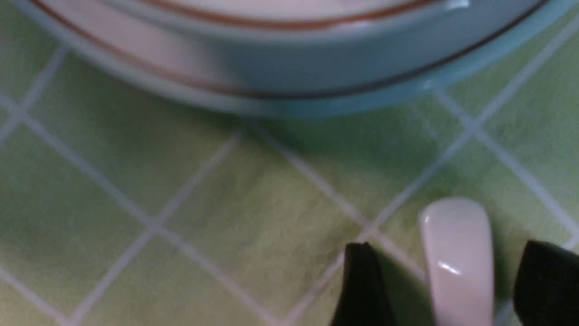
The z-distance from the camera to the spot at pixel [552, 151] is 114 mm.
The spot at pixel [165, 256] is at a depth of 117 mm.
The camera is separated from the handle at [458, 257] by 108 mm.
